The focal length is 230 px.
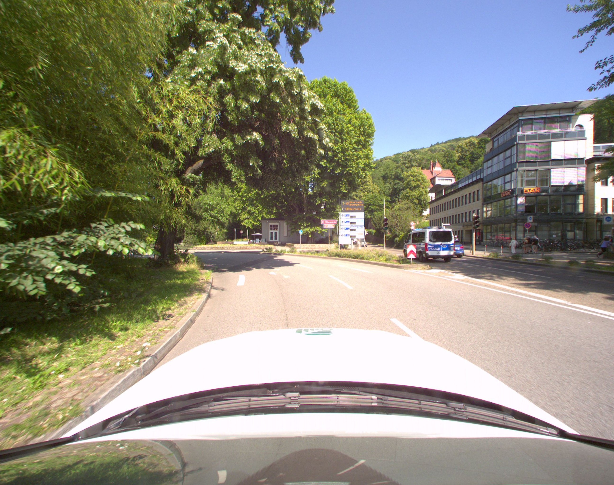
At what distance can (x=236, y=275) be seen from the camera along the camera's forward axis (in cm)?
1094

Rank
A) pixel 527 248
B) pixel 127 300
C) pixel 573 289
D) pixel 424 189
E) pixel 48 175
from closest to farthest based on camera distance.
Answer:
pixel 48 175
pixel 127 300
pixel 573 289
pixel 527 248
pixel 424 189

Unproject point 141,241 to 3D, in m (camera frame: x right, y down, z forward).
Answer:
(-2.44, 0.00, 3.29)

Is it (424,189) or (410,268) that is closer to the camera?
(410,268)

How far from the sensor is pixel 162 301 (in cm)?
521

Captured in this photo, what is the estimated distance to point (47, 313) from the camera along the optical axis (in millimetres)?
4031

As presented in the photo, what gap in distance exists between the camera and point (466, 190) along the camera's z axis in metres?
43.4

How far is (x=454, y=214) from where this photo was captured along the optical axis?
48390 mm

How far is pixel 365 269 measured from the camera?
40.9 feet

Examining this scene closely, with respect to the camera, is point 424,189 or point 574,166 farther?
point 424,189

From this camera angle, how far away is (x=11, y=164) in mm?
2579

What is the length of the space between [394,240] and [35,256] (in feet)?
146

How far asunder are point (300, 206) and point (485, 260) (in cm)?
3205

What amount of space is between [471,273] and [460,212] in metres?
42.4

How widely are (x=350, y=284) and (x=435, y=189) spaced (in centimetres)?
6216

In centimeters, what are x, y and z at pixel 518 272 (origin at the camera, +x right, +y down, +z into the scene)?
(964, 145, 1069)

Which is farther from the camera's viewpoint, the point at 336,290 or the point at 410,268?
the point at 410,268

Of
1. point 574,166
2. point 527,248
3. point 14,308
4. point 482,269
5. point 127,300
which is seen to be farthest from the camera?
point 574,166

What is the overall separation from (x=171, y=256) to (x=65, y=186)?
10.1 m

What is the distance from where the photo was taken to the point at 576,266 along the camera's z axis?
1187cm

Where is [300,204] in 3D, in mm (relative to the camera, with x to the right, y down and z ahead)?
(-2218, -7255, 45874)

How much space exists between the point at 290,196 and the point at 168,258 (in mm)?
30627

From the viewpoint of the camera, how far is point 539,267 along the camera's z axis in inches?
501
